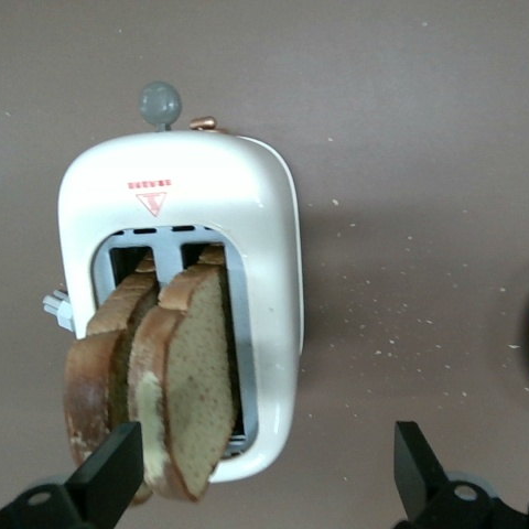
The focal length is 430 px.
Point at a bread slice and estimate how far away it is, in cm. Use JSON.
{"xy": [181, 401], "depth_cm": 19.5}
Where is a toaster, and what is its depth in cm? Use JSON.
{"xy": [166, 192], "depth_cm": 22.8}
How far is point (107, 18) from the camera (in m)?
0.36
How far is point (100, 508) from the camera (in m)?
0.12
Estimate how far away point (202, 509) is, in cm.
47.9
